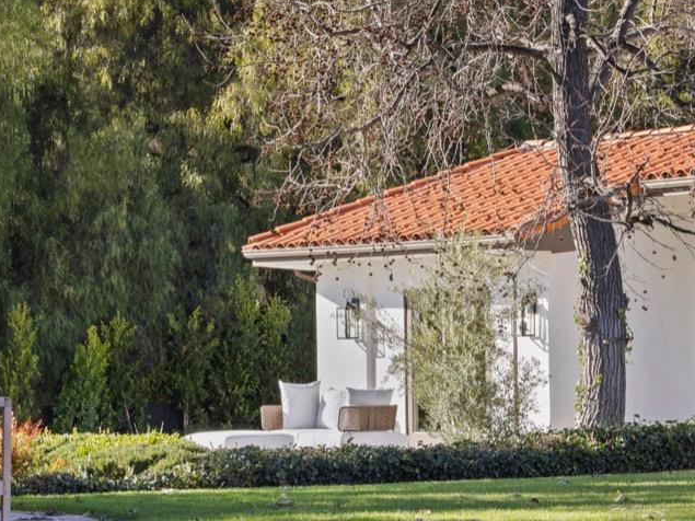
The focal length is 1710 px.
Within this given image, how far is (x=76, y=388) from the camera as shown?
2378 centimetres

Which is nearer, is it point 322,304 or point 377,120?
point 377,120

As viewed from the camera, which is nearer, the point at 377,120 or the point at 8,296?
the point at 377,120

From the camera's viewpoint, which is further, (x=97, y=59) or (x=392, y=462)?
(x=97, y=59)

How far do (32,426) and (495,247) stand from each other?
583 centimetres

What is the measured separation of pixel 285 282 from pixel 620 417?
35.3 ft

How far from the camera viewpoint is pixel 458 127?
629 inches

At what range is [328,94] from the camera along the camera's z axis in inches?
630

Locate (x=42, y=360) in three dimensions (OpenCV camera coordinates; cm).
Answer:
(-435, 143, 2409)

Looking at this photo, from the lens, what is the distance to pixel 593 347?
1683 cm

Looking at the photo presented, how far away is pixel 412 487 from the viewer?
13.1 metres

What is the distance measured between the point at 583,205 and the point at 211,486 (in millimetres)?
4401

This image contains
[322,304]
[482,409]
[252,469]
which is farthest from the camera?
[322,304]

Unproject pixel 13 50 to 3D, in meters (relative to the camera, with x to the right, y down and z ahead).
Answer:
(-4.61, -2.90, 23.37)

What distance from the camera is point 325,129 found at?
1589 centimetres

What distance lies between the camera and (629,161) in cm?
2138

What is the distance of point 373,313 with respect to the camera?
22.1m

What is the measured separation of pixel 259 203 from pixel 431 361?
24.9 feet

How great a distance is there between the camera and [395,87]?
15265 mm

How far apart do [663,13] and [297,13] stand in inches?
148

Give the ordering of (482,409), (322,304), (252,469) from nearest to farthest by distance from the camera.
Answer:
(252,469) < (482,409) < (322,304)

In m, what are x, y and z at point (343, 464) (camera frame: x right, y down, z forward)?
(-0.04, 1.74, 14.59)

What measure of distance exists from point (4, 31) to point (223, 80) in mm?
3685
